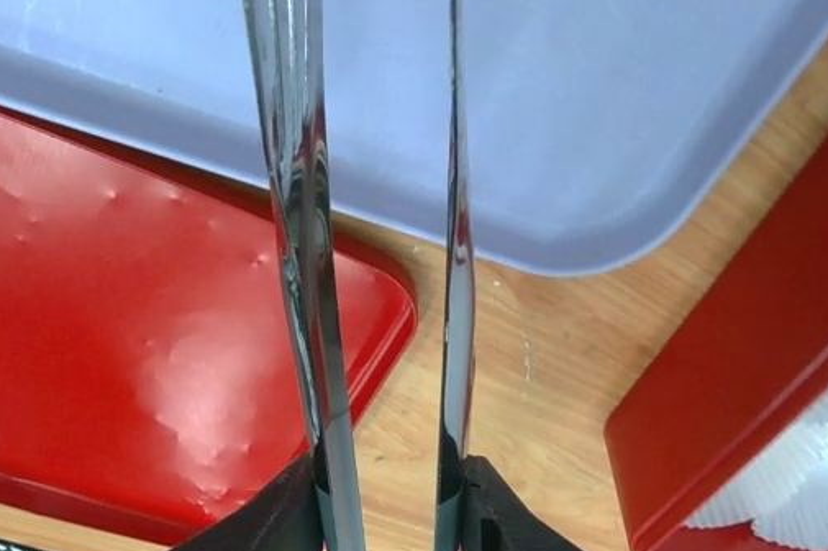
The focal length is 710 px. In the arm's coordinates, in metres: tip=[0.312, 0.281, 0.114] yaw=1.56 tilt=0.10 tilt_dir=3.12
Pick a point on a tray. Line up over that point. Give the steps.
Tray: at (628, 79)
Going straight down, the gripper lands at: (403, 229)
Error right in the picture ≈ 0.058 m
Error up in the picture ≈ 0.048 m
Picture right, in the arm's axes = (cos(yaw), sin(yaw)) = (cos(1.56), sin(1.56)) = (0.011, 1.000)
Picture up, in the arm's axes = (-sin(yaw), cos(yaw)) = (-1.000, 0.011)
Move = error right × picture right + error up × picture up = 0.058 × (0.011, 1.000) + 0.048 × (-1.000, 0.011) = (-0.047, 0.059) m
Target = tip + move = (0.312, 0.281) + (-0.047, 0.059) = (0.265, 0.340) m
Distance to move = √((-0.047)² + 0.059²) = 0.075 m
Lined up to begin with (within 0.02 m)? 0.075 ≥ 0.02, so no
